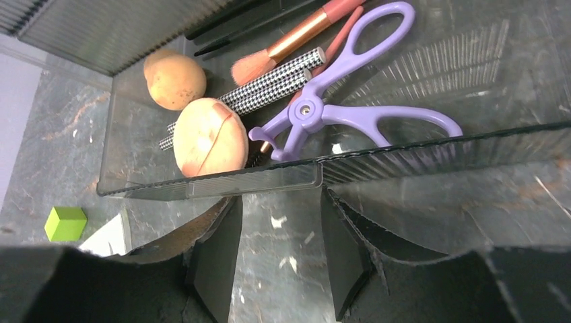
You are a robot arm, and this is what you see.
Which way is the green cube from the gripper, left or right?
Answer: Looks like left.
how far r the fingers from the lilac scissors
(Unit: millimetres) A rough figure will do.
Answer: 43 millimeters, roughly.
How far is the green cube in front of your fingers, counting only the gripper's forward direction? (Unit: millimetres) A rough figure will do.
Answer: 49 millimeters or so.
